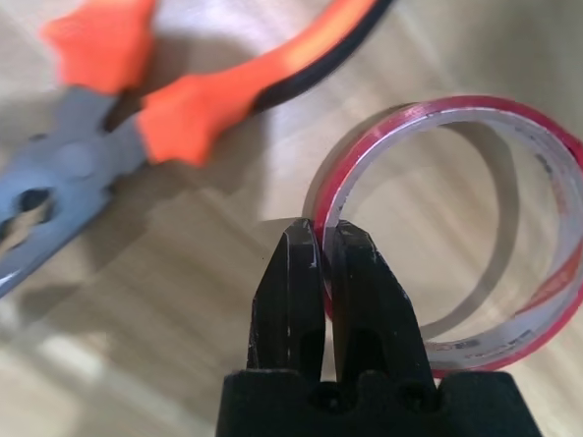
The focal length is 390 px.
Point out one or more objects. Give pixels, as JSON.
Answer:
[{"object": "red tape ring", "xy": [560, 213]}]

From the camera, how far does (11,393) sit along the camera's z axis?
4.85 inches

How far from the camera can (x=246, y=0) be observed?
0.381 ft

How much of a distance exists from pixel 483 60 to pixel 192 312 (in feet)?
0.43

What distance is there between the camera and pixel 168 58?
0.379ft

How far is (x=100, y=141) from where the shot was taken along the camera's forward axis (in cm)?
9.8

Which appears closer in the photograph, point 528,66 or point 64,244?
point 64,244

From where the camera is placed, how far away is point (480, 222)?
0.15m

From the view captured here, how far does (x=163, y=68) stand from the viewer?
0.380 ft

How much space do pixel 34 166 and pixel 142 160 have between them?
0.03 m

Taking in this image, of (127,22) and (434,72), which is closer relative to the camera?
(127,22)

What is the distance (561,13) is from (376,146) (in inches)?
3.34

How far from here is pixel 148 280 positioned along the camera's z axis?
12.7 cm

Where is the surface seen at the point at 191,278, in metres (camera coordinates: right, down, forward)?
(-0.033, 0.020, 0.130)

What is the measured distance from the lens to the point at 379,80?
0.13 metres

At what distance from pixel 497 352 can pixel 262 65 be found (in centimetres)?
12.8

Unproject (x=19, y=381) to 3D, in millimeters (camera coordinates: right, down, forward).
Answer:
(-86, 52, 123)
